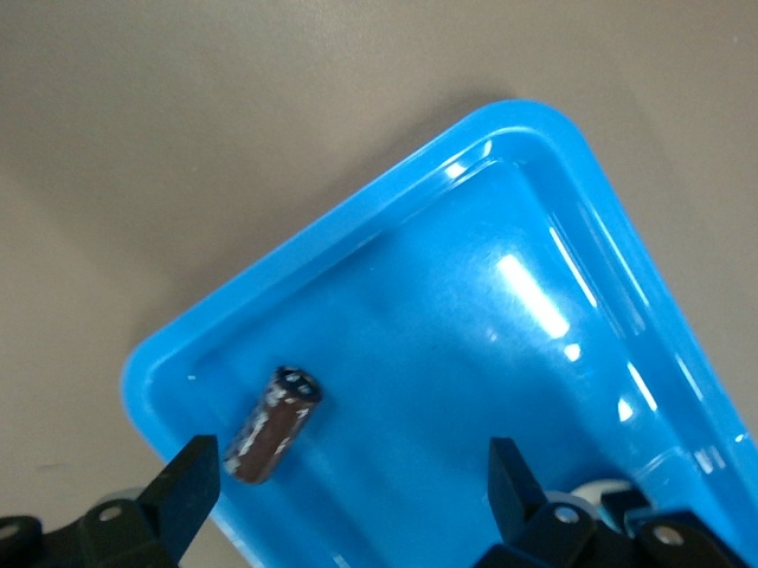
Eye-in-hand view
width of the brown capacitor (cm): 3
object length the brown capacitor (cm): 7
